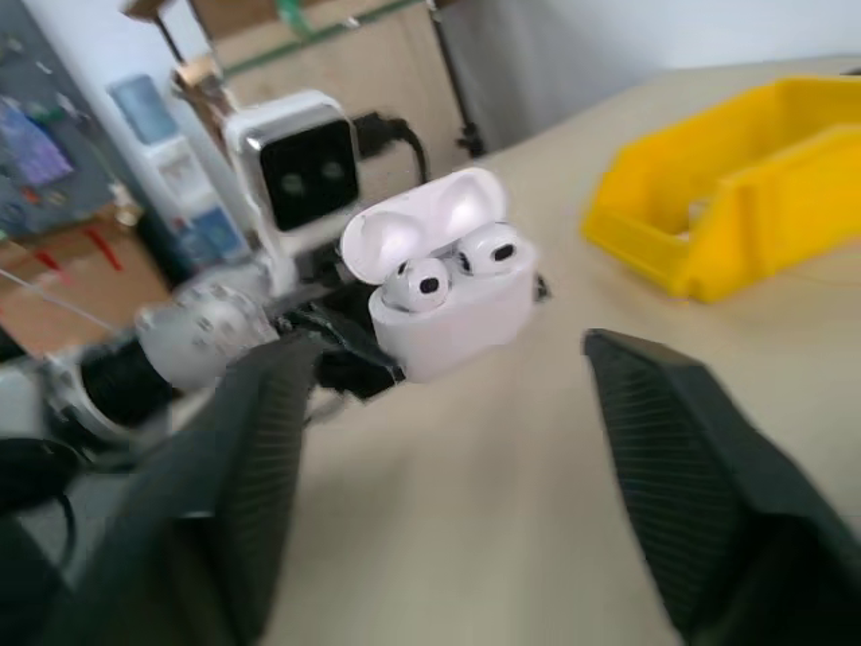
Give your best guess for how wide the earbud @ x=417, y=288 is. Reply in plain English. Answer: From the image, the width of the earbud @ x=417, y=288 is estimated at 1.9 cm.
